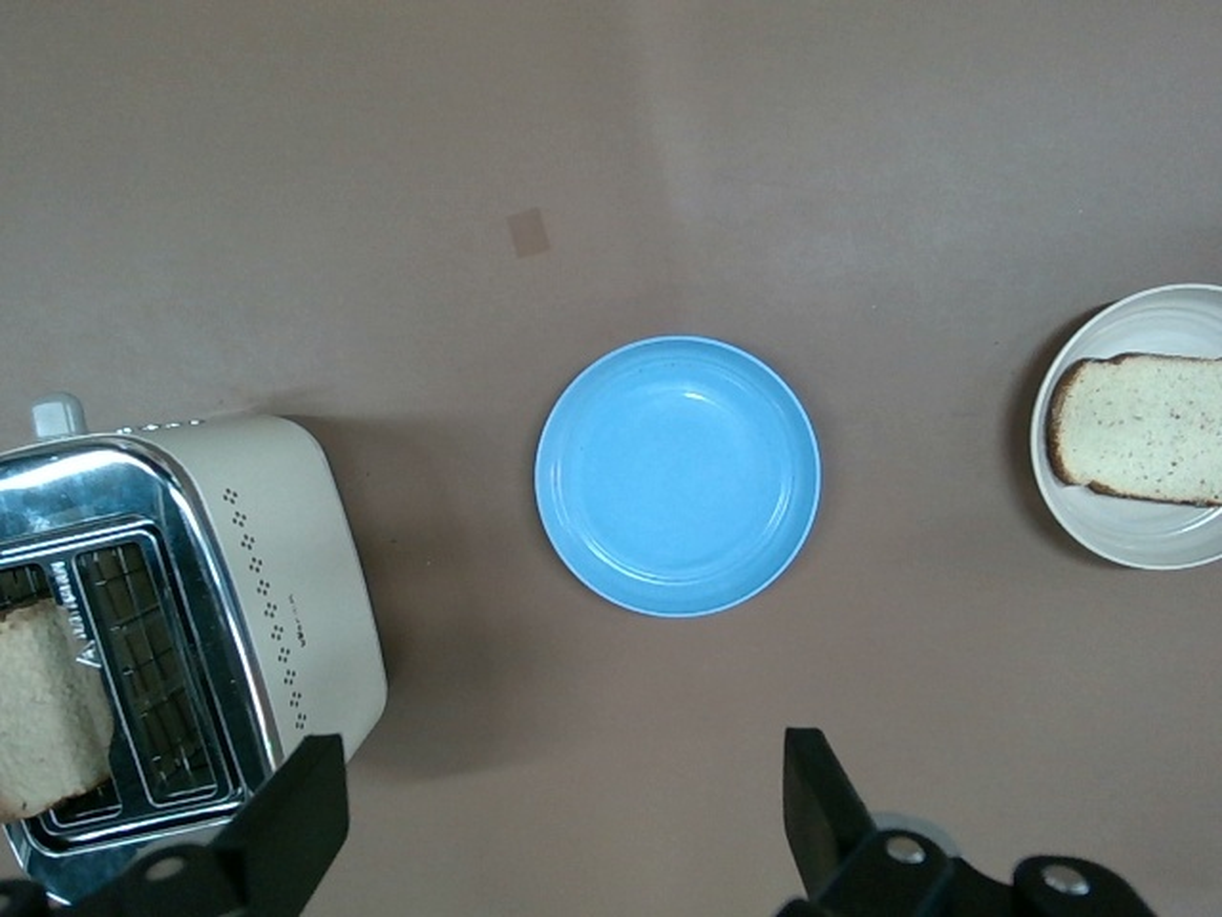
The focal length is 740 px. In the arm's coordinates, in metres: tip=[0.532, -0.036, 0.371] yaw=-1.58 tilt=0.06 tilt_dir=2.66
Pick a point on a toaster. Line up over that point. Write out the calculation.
Toaster: at (249, 574)
Spot straight below the gripper: (617, 479)
Offset right in the image ≈ -0.193 m
Offset up in the image ≈ -0.025 m
Image right, in the arm's axes = (cos(yaw), sin(yaw)) = (cos(-1.58), sin(-1.58)) = (-0.009, -1.000)
Image up, in the arm's axes = (-sin(yaw), cos(yaw)) = (1.000, -0.009)
Move = offset right · image right + offset up · image up = -0.193 · (-0.009, -1.000) + (-0.025) · (1.000, -0.009) = (-0.023, 0.193) m
Goal = tip + move = (0.532, -0.036) + (-0.023, 0.193) = (0.509, 0.157) m
Length of the move = √((-0.023)² + 0.193²) = 0.194 m
Lined up before the move (within 0.02 m)? 0.194 ≥ 0.02, so no
